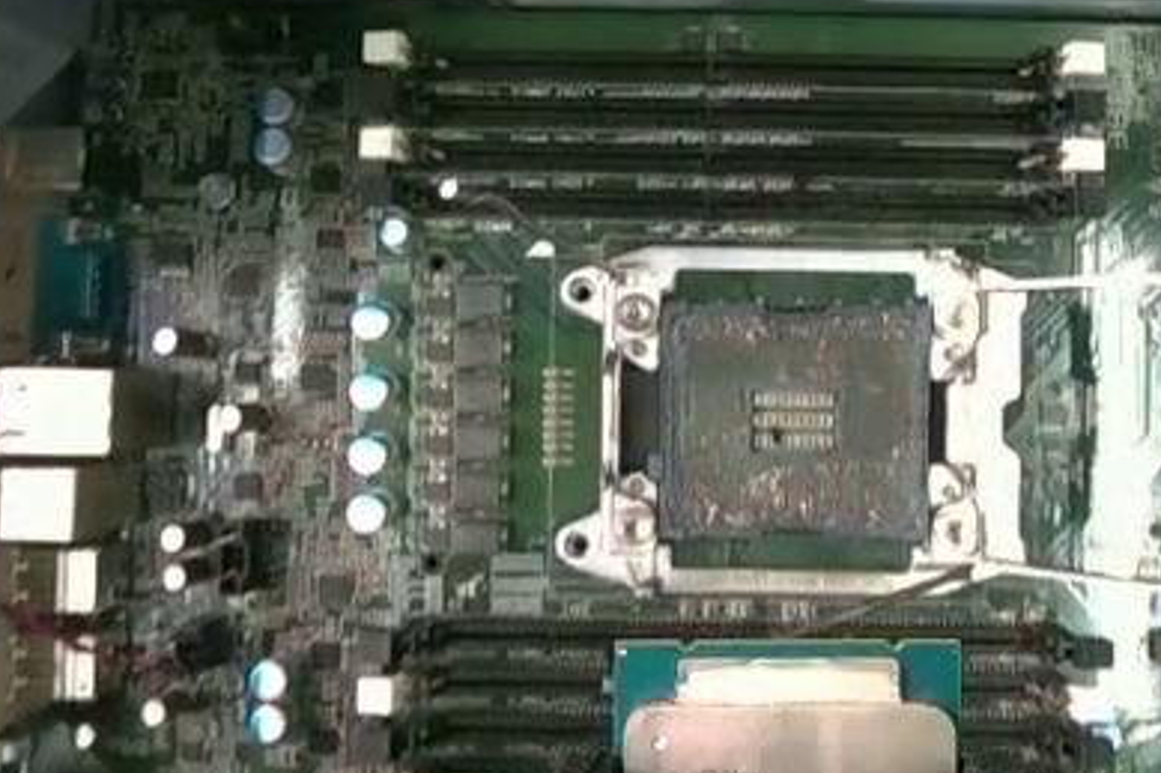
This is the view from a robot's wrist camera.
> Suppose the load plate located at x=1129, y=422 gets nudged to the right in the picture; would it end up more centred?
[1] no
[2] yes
1
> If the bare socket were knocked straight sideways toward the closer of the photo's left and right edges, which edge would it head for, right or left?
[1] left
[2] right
2
